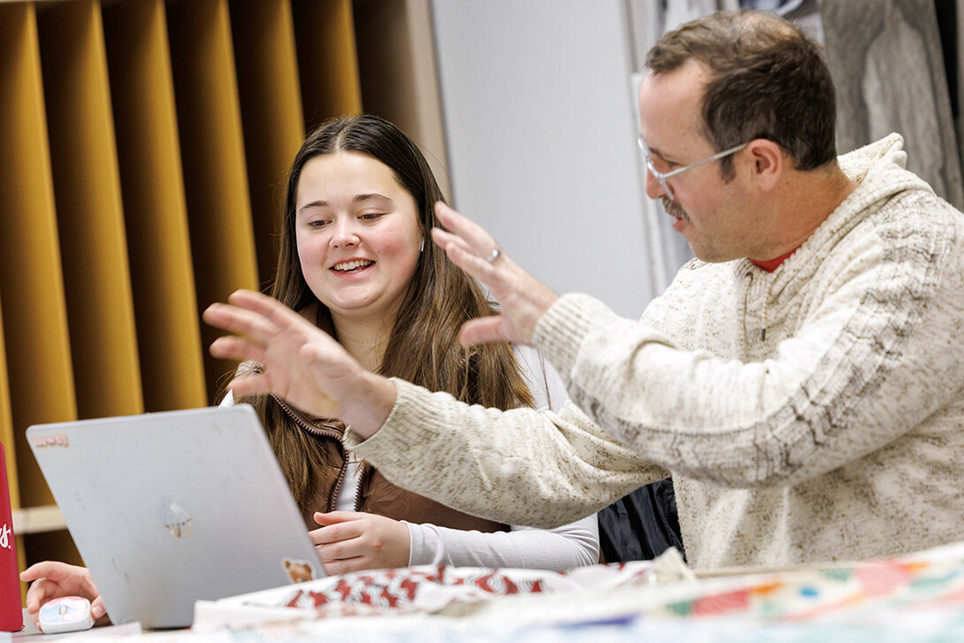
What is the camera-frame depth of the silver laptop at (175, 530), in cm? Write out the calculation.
Edges: (102, 418), (186, 627)
True span across the view ≈ 21.0 cm
Apparent span = √((186 − 102)² + (627 − 418)²) = 225 px
Focal length ≈ 2560 px
Distance = focal length × true span / apparent span = 2560 × 21.0 / 225 = 238.9 cm
